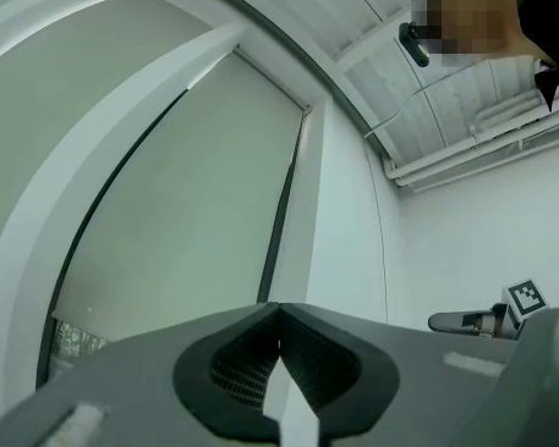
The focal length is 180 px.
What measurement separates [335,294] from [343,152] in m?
0.877

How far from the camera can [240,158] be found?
84.8 cm

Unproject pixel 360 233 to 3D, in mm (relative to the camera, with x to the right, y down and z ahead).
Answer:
(454, 61, 995)

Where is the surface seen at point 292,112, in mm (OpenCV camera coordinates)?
(103, -806, 1213)

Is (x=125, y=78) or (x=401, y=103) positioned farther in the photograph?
(x=401, y=103)

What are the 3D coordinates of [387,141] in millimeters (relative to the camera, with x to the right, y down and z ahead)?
(1038, -780, 1535)

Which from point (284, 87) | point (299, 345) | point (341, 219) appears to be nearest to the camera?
point (299, 345)

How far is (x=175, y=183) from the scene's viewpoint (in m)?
0.628

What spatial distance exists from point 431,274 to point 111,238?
2.235 meters

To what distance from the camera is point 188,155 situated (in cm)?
67.7

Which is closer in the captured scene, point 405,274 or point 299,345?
point 299,345

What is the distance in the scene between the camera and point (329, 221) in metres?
0.810

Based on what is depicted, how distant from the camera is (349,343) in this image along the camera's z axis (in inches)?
2.54

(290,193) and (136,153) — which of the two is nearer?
(136,153)

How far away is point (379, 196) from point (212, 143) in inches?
51.69

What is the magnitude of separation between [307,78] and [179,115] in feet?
3.262

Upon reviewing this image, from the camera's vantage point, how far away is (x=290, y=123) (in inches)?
45.82

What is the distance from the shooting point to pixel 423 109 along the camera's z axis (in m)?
1.282

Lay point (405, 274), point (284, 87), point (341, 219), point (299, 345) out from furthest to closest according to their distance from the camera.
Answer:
1. point (405, 274)
2. point (284, 87)
3. point (341, 219)
4. point (299, 345)

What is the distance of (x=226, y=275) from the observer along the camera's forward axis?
703mm

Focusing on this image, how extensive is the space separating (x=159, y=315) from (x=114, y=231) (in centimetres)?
31.2

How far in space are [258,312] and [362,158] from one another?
1553 millimetres

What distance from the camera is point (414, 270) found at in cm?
158.0
